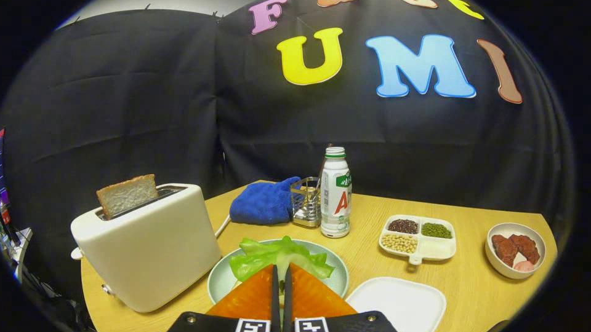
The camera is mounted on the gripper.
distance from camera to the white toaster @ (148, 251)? 18.2 centimeters.
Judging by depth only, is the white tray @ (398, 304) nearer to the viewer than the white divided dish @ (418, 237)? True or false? True.
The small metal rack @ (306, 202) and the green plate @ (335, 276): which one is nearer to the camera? That would be the green plate.
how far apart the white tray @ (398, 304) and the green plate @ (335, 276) The distance is about 11.3 centimeters.
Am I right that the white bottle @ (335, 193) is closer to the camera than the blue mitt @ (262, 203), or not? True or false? True.
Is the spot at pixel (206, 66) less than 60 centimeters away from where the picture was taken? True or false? False.
